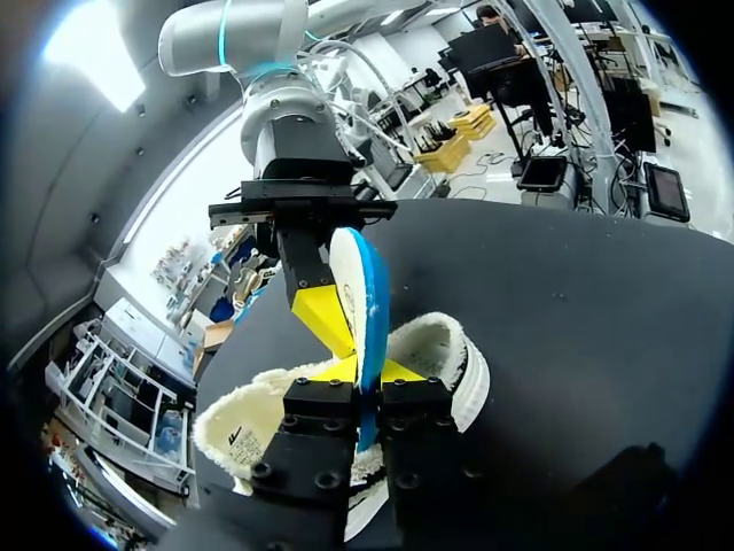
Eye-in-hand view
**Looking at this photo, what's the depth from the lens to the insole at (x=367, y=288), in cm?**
about 9 cm

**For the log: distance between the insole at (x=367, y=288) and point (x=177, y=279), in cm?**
about 513 cm

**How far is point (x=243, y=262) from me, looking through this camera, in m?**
about 1.31 m

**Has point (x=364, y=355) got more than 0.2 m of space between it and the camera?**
no

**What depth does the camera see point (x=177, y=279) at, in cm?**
about 361 cm

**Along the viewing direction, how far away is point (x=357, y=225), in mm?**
about 175 mm

